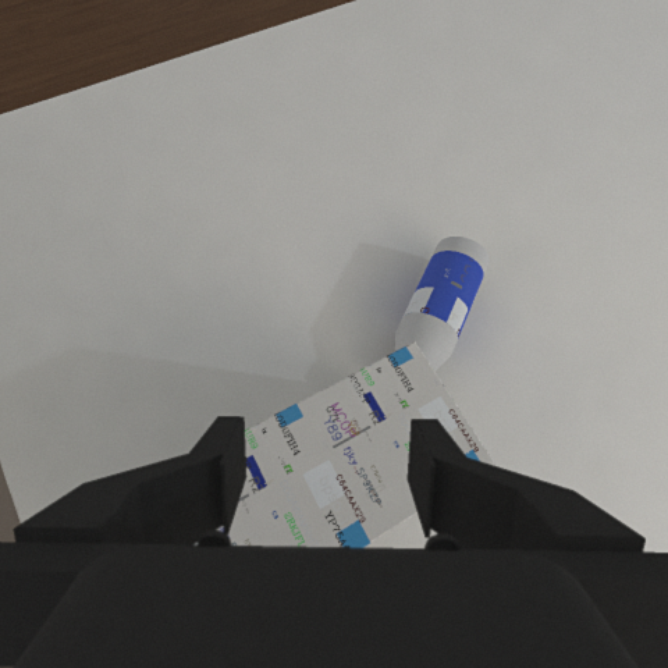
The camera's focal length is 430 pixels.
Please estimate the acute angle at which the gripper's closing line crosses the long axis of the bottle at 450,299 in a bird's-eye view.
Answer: Approximately 64°
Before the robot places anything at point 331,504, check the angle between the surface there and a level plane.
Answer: Approximately 0°
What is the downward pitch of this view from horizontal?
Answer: Approximately 68°
